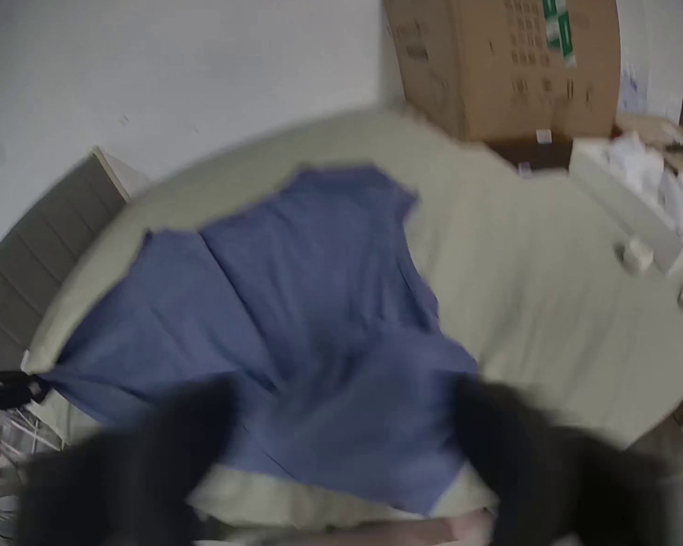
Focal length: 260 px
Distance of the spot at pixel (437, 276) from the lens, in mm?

Approximately 274 mm.

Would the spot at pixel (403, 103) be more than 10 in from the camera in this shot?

Yes.

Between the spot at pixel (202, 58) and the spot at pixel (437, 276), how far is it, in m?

1.181 m or so.

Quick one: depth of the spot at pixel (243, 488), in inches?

6.9 in from the camera.

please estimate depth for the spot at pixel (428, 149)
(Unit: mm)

Looks like 479 mm.

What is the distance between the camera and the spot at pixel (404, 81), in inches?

Approximately 32.3 in.

